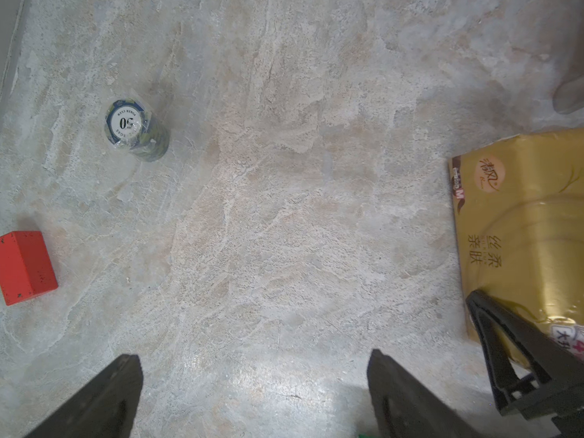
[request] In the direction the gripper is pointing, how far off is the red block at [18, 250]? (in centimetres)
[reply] 13 cm
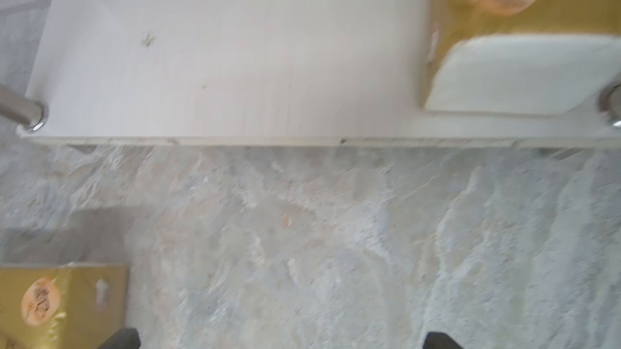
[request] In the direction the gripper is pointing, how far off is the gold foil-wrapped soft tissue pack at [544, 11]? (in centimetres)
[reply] 9 cm
